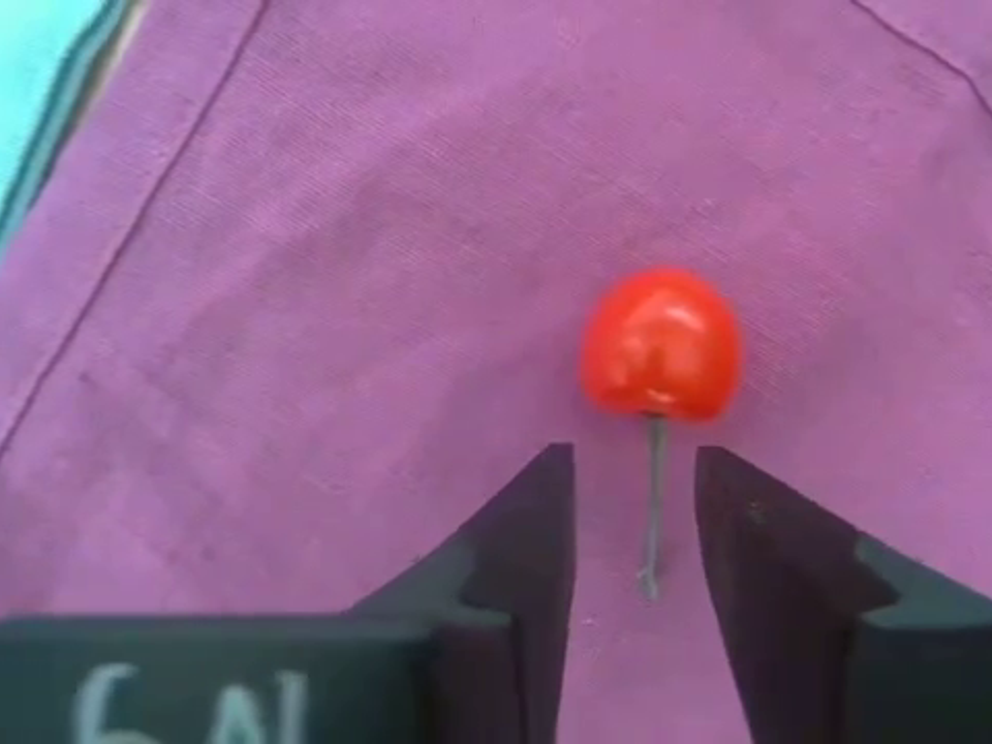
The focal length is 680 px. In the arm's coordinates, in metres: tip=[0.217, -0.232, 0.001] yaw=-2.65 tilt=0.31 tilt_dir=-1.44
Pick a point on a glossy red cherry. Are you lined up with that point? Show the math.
Glossy red cherry: pixel (660, 346)
Spot straight below the gripper: (639, 468)
Error right in the image ≈ 0.000 m
Error up in the image ≈ 0.021 m
Image right, in the arm's axes = (cos(yaw), sin(yaw)) = (cos(-2.65), sin(-2.65)) = (-0.882, -0.472)
Image up, in the arm's axes = (-sin(yaw), cos(yaw)) = (0.472, -0.882)
Move = error right * image right + error up * image up = 0.000 * (-0.882, -0.472) + 0.021 * (0.472, -0.882) = (0.010, -0.019) m
Target = tip + move = (0.217, -0.232) + (0.010, -0.019) = (0.227, -0.251) m
Length of the move = sqrt(0.010^2 + (-0.019)^2) = 0.021 m
Lined up (within 0.02 m)? 0.021 >= 0.02, so no
